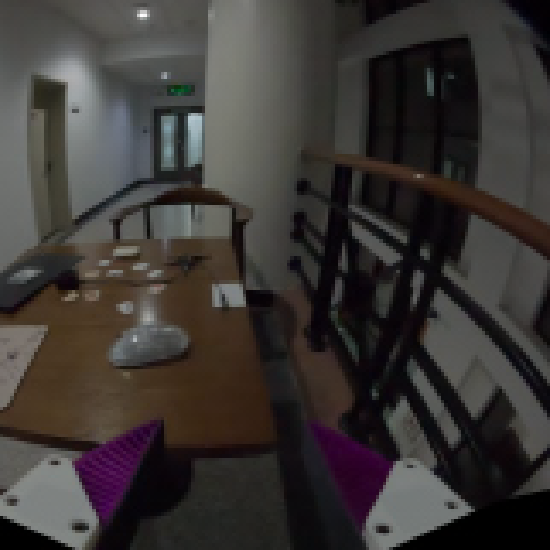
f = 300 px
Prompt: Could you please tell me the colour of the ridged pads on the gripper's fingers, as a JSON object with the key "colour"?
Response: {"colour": "purple"}

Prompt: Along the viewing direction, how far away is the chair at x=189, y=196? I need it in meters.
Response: 1.53 m.

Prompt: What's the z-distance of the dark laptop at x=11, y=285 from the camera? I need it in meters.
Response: 0.53 m.

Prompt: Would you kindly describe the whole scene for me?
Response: A wooden table with small pale pieces, some papers and a shiny, silvery-looking item stands in a dimly lit indoor space, with an empty chair at its far end. To the right is a railing with a wooden handrail and dark metal bars, with windows beyond it. On the left, a corridor leads to a doorway below a green lit sign.

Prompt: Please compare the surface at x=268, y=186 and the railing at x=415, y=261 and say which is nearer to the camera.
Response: The railing at x=415, y=261.

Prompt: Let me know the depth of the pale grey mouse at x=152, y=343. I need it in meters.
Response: 0.41 m.

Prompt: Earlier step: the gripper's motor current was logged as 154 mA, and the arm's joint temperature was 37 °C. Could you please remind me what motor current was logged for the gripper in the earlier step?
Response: The gripper's motor current was logged as 154 mA.

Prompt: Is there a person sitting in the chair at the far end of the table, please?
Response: No, the chair is empty.

